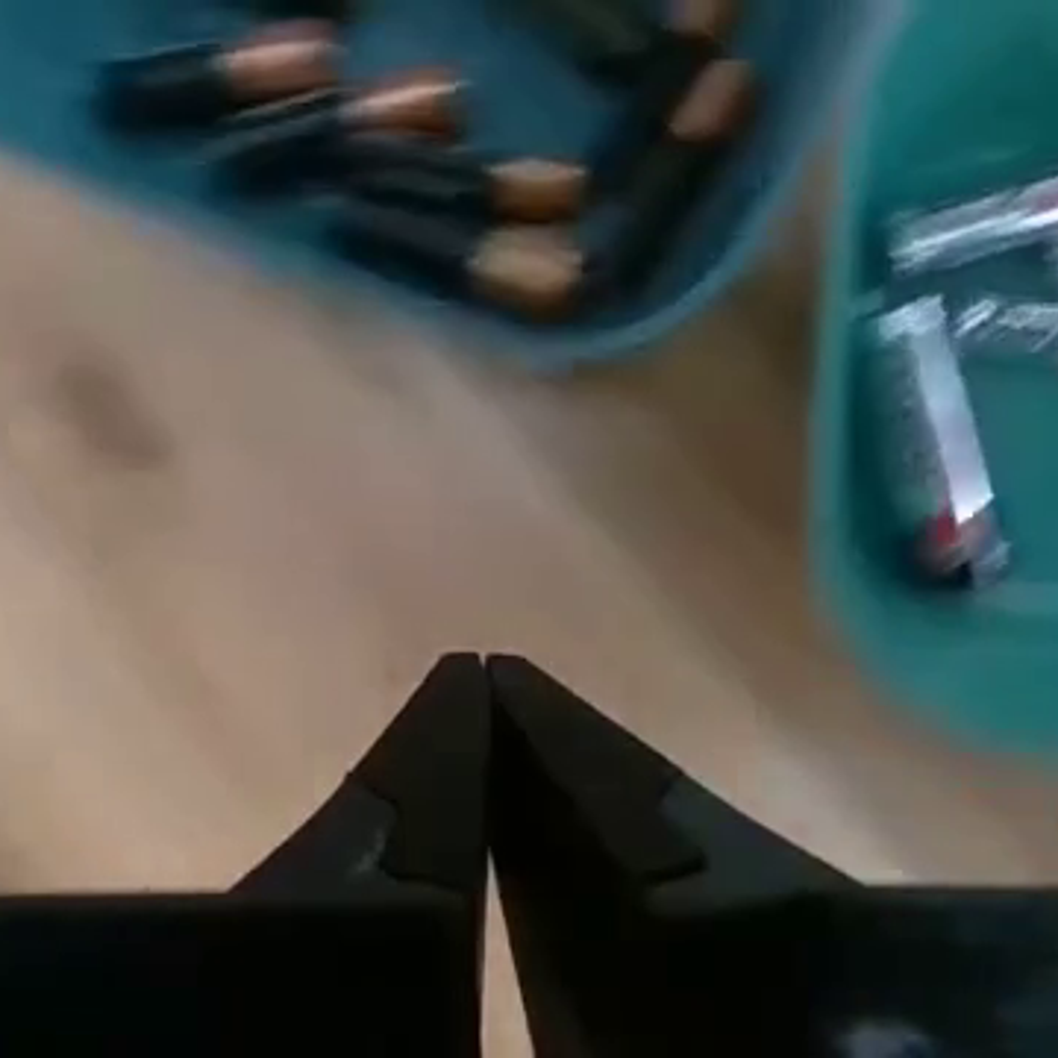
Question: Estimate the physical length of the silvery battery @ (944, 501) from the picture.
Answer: approximately 5.1 cm

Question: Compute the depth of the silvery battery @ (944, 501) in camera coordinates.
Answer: approximately 16.6 cm

